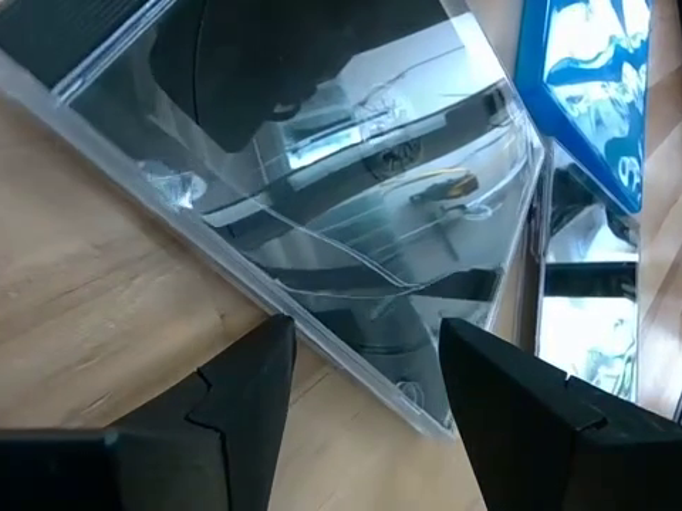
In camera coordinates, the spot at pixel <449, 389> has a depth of 10.1 cm.
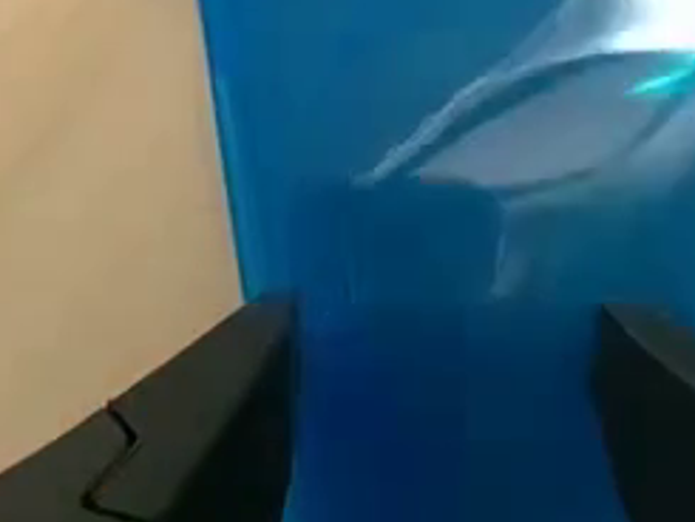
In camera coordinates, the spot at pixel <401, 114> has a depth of 11.3 cm.
